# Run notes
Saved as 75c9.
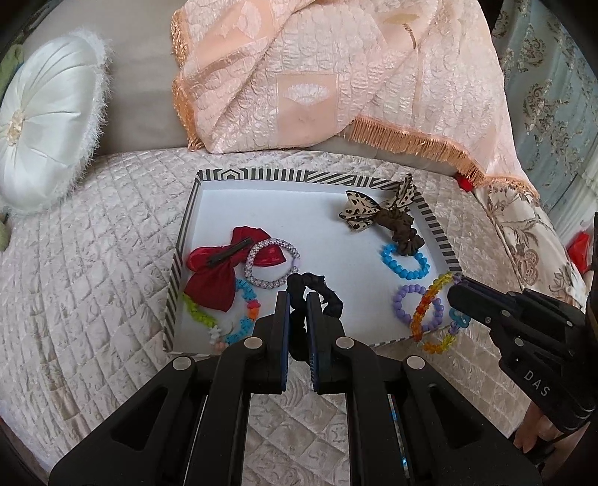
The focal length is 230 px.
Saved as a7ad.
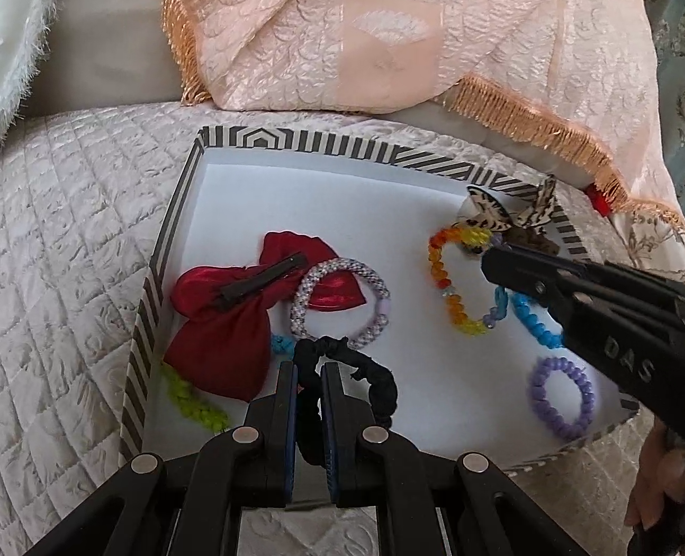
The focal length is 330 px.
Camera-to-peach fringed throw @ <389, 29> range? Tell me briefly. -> 25.0 centimetres, roughly.
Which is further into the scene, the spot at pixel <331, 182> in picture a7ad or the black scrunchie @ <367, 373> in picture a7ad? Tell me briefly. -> The spot at pixel <331, 182> in picture a7ad, by depth.
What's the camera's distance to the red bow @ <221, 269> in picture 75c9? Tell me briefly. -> Approximately 21.5 centimetres.
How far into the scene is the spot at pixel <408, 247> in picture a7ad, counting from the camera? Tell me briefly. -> About 22.4 centimetres.
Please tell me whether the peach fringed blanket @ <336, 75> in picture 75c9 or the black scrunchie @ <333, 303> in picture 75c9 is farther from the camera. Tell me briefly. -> Probably the peach fringed blanket.
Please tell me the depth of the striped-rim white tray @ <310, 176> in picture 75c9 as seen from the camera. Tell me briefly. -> Roughly 30.7 centimetres from the viewpoint.
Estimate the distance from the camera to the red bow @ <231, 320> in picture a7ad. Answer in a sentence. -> It's roughly 14.2 centimetres from the lens.
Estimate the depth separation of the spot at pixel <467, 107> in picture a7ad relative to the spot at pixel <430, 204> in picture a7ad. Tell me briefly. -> About 6.3 centimetres further away.
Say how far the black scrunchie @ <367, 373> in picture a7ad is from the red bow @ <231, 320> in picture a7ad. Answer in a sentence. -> It comes to 6.7 centimetres.
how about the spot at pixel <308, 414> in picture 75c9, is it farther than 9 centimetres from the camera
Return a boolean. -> True
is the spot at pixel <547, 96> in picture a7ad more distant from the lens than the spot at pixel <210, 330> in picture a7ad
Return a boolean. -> True
